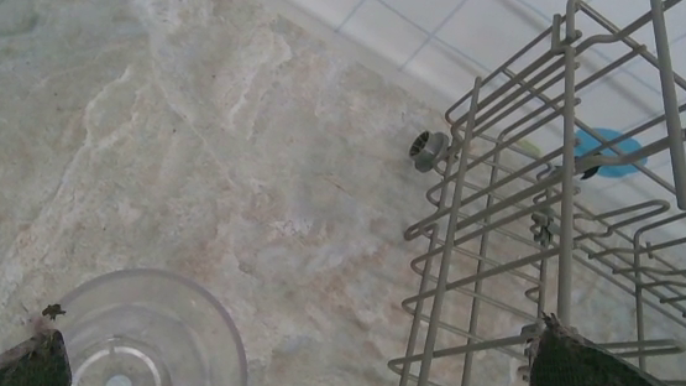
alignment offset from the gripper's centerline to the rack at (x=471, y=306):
right 0.14 m, down 0.18 m
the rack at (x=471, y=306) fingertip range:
0.32 m
